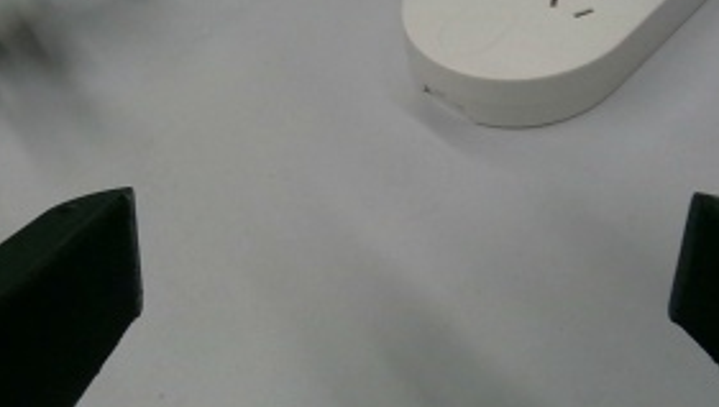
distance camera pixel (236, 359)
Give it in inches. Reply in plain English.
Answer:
The photo places pixel (236, 359) at a depth of 8.2 in.
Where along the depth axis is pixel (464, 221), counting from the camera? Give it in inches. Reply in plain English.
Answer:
The distance between the lens and pixel (464, 221) is 8.5 in.
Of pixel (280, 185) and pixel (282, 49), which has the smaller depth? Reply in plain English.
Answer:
Of pixel (282, 49) and pixel (280, 185), the one nearer the lens is pixel (280, 185).
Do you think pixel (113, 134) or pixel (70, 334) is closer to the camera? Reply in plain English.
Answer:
In the comparison between pixel (113, 134) and pixel (70, 334), the closer to the camera is pixel (70, 334).
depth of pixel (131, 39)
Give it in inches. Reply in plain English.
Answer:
Pixel (131, 39) has a depth from the camera of 13.0 in.
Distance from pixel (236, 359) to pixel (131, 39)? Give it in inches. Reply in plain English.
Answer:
distance from pixel (131, 39) to pixel (236, 359) is roughly 8.7 in
